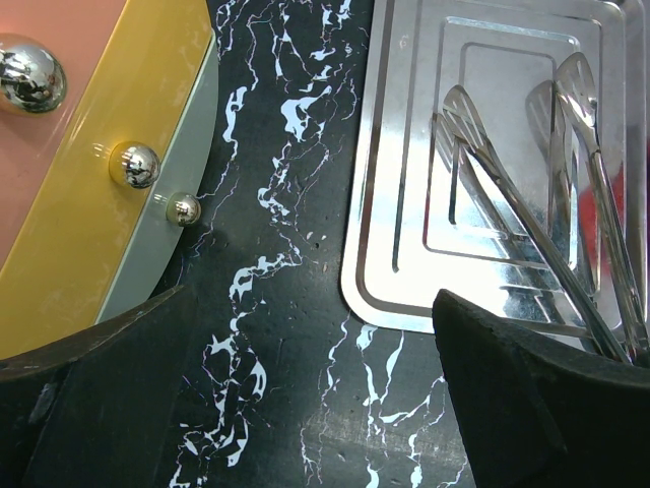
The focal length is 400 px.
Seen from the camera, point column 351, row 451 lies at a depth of 30.0 cm.
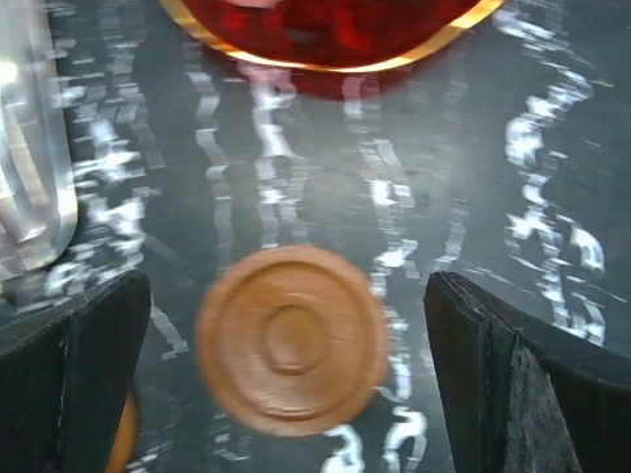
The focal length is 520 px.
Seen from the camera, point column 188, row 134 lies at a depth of 31.1 cm.
